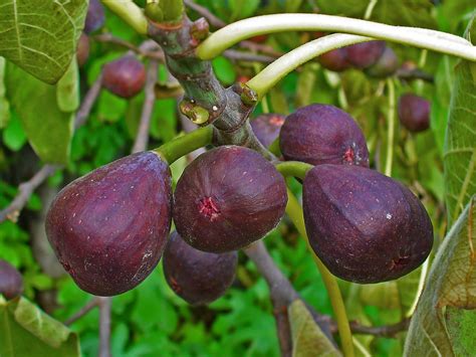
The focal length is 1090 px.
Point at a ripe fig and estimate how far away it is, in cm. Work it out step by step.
Position in the image: (112, 223)
Edge pixels: (76, 283), (155, 154)
Size in pixels = sqrt((155 - 76)^2 + (283 - 154)^2) = 151 px
Actual size ≈ 5.5 cm
Distance from the camera = focal length * actual size / size in pixels = 1090 * 5.5 / 151 = 39.7 cm
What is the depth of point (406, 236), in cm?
40.4
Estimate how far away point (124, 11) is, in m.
0.375
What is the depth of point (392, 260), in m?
0.404
